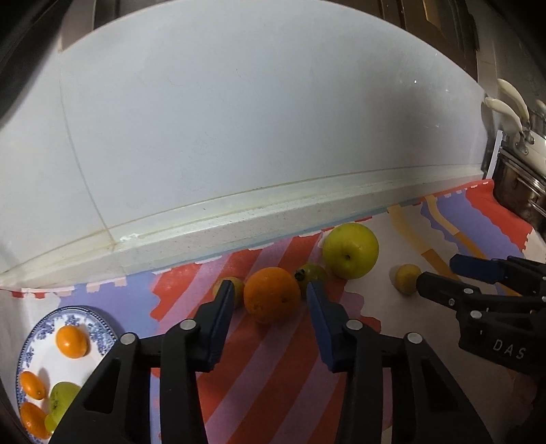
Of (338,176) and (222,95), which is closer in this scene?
(222,95)

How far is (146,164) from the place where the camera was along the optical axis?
142 millimetres

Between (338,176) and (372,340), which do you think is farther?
(338,176)

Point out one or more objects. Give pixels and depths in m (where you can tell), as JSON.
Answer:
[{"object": "white ledge", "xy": [238, 225], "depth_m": 0.188}, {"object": "large yellow-green apple", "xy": [350, 251], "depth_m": 0.153}, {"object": "orange", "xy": [272, 299], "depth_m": 0.132}, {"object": "small yellowish fruit", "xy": [235, 285]}, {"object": "blue-and-white plate", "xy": [73, 319]}, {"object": "small green fruit", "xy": [312, 273], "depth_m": 0.156}]

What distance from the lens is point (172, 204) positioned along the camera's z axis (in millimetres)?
171

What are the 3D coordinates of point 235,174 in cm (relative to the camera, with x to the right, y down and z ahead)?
(-2.9, -5.0, 17.4)

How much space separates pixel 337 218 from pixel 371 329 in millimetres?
157

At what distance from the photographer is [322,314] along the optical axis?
8.8cm

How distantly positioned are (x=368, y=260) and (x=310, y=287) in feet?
0.223

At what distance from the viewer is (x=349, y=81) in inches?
5.66

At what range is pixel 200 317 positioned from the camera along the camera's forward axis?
0.085 metres

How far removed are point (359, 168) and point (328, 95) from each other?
0.090 metres

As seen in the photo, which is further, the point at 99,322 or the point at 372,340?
the point at 99,322

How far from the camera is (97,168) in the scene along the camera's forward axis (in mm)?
126

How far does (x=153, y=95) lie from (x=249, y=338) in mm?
194

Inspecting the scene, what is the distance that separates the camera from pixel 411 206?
0.780 feet

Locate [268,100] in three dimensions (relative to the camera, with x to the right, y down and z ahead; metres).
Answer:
(-0.001, -0.104, 0.142)

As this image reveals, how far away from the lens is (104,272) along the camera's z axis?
168 millimetres
